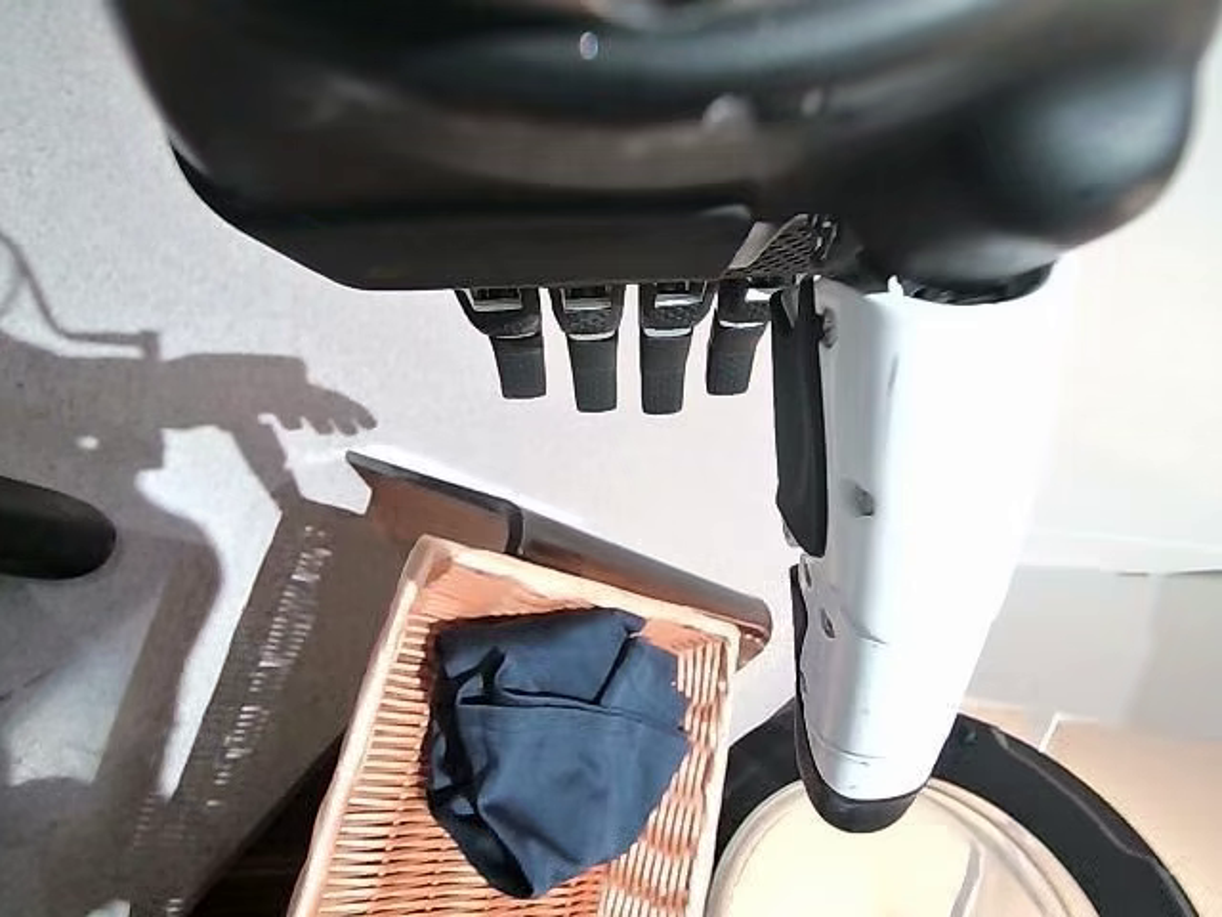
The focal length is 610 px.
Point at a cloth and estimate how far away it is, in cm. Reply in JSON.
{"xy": [558, 744], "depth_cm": 29.0}
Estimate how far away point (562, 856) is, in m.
0.274
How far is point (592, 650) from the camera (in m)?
0.316
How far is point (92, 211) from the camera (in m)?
0.426
